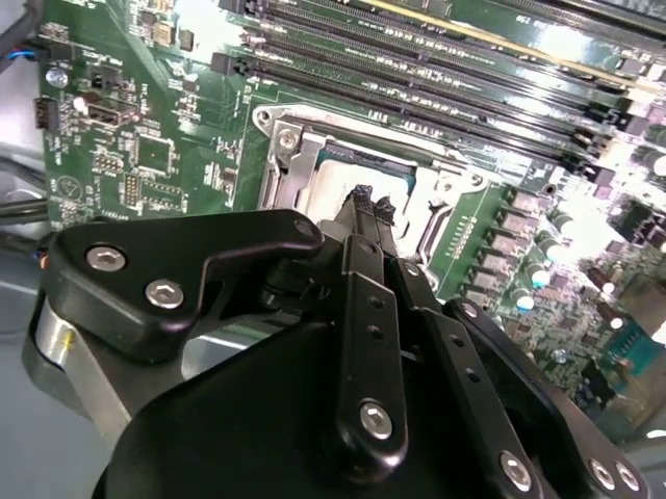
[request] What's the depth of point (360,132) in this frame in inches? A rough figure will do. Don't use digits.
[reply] Seven inches
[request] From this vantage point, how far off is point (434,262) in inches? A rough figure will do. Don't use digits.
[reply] Eight inches
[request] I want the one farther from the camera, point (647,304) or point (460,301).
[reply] Point (647,304)
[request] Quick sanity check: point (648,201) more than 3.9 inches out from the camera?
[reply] Yep
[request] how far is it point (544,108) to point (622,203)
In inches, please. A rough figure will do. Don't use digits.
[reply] Two inches
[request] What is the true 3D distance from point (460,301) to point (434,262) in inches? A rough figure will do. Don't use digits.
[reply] Three inches
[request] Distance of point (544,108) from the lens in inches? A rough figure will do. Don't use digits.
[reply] Six inches
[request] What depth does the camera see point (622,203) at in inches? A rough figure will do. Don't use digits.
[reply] Seven inches
